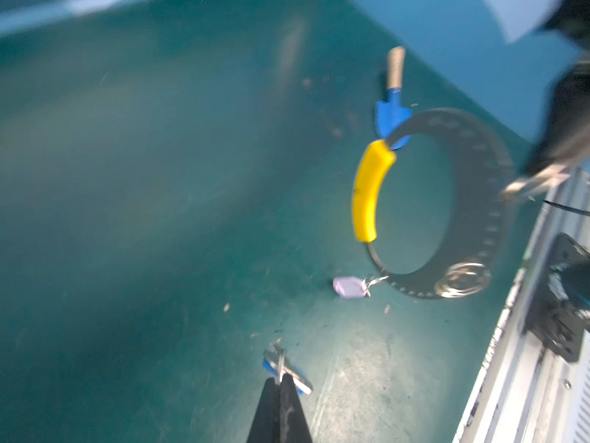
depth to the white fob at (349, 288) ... 274 millimeters.
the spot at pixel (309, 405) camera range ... 228 millimeters.
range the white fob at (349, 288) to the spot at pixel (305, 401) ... 114 millimeters.
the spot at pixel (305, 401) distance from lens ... 228 millimeters.
